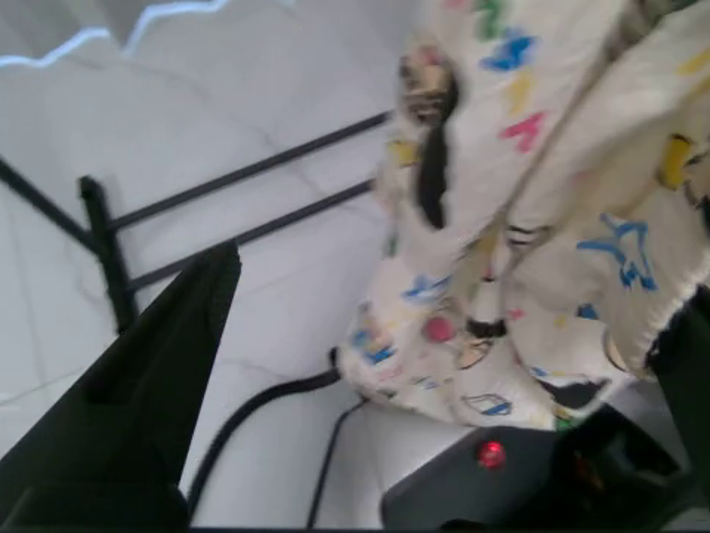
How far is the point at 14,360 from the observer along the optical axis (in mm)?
840

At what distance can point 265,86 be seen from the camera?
1.103 metres

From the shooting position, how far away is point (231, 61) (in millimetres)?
1145

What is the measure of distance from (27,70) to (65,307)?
2.107ft

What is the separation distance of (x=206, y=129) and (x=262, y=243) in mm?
322

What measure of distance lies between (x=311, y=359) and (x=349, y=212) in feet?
0.977

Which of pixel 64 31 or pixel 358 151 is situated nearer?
pixel 358 151

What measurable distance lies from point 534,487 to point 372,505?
17.4 cm

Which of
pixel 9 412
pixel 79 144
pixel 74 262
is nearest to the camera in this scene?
pixel 9 412

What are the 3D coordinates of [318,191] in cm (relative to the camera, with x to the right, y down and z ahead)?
(-6.9, -14.8, 96.6)

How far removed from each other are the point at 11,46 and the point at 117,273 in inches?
26.03

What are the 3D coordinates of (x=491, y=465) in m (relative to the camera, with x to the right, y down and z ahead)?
(0.144, 0.209, 0.491)

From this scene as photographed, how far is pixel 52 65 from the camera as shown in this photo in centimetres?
115.5

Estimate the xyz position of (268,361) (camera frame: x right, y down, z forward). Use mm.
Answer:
(-142, 161, 814)

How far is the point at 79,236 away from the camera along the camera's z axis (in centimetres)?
81.0

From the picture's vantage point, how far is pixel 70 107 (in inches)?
43.28

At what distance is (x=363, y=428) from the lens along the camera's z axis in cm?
51.9

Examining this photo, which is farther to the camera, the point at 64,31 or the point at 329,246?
the point at 64,31

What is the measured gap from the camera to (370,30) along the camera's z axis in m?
1.173

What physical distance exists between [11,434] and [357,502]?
24.49 inches

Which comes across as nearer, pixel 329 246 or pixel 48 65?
pixel 329 246

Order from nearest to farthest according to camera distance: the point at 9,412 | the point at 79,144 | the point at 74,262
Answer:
the point at 9,412, the point at 74,262, the point at 79,144

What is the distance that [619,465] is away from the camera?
1.859 ft
